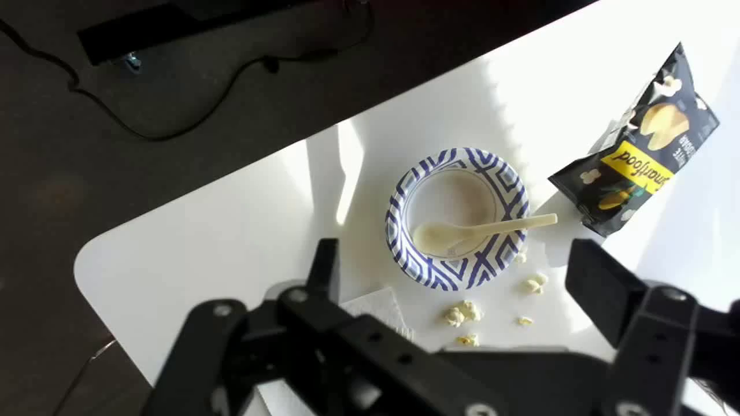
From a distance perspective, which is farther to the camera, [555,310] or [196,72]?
[196,72]

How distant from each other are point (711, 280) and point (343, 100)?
86.5cm

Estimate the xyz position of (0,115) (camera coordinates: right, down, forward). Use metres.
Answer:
(-0.894, -0.227, 1.022)

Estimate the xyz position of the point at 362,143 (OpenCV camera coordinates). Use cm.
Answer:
(-1.0, -6.6, 42.6)

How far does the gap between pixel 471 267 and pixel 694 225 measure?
0.28 m

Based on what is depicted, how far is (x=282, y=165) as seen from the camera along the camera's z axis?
0.42m

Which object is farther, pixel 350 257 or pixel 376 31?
pixel 376 31

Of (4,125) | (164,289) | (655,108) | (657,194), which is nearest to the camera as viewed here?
(655,108)

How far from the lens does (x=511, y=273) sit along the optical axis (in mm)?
485

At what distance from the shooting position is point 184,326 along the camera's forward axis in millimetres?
102

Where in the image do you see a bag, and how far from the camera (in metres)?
(642, 152), 0.404 metres

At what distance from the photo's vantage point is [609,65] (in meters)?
0.44

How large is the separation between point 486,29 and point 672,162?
818 millimetres

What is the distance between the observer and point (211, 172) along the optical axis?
44.20 inches

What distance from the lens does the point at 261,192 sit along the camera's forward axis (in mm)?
424

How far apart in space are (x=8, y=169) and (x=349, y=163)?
108.1cm

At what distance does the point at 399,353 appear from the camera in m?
0.09

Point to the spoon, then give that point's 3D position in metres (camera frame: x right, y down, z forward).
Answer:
(483,230), at (0.114, 0.022, 0.437)

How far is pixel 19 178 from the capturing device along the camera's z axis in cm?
106.2
